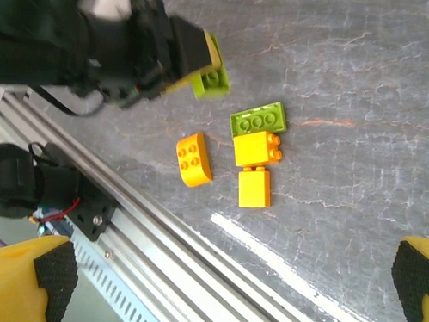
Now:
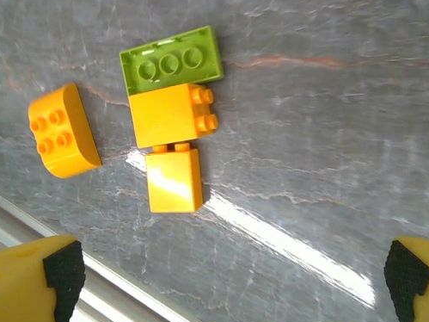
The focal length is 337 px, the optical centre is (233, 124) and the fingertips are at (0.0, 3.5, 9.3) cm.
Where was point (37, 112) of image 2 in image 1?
[181, 145]
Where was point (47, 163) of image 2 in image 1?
[183, 175]
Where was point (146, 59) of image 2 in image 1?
[244, 119]
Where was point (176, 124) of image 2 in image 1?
[257, 152]
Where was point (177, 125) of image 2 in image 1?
[257, 152]
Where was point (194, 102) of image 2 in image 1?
[268, 141]
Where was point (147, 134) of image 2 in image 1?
[240, 158]
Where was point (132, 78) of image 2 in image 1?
[235, 129]
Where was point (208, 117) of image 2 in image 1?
[276, 151]
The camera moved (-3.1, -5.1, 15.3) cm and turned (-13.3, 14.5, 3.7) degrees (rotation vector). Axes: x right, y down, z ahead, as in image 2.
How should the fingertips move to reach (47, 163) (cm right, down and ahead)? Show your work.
Match in image 1: (183, 175)
Lens distortion: small
Corrected for the turn = (183, 175) rotated by (13.3, -14.5, -3.7) degrees = (92, 103)
Disparity in y = 103 - 163 = -60 px
Pixels from centre = 103 - 124 = -21 px
Depth = (focal length * move down - pixels from centre * move ahead) / disparity = (337 * (-5.1) - (-21) * 15.3) / (-60) = (-1718.7 - (-321.3)) / (-60) = -1397.4 / (-60) = 23.3 cm
Right of the camera = (x - centre x) * depth / focal length = (47 - 233) * 23.3 / 337 = -12.9 cm
Down from the camera = (y - centre y) * depth / focal length = (163 - 124) * 23.3 / 337 = 2.7 cm
From the fingertips = (right, down, depth) - fingertips = (-12.9, 2.7, 23.3) - (0.0, 3.5, 9.3) = (-12.9, -0.8, 14.0) cm
Between the fingers? no
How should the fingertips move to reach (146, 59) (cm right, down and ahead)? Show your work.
Match in image 1: (244, 119)
Lens distortion: small
Corrected for the turn = (244, 119) rotated by (13.3, -14.5, -3.7) degrees = (153, 40)
Disparity in y = 40 - 59 = -19 px
Pixels from centre = 40 - 124 = -84 px
Depth = (focal length * move down - pixels from centre * move ahead) / disparity = (337 * (-5.1) - (-84) * 15.3) / (-19) = (-1718.7 - (-1285.2)) / (-19) = -433.5 / (-19) = 22.8 cm
Right of the camera = (x - centre x) * depth / focal length = (146 - 233) * 22.8 / 337 = -5.9 cm
Down from the camera = (y - centre y) * depth / focal length = (59 - 124) * 22.8 / 337 = -4.4 cm
From the fingertips = (right, down, depth) - fingertips = (-5.9, -4.4, 22.8) - (0.0, 3.5, 9.3) = (-5.9, -7.9, 13.5) cm
Between the fingers? no
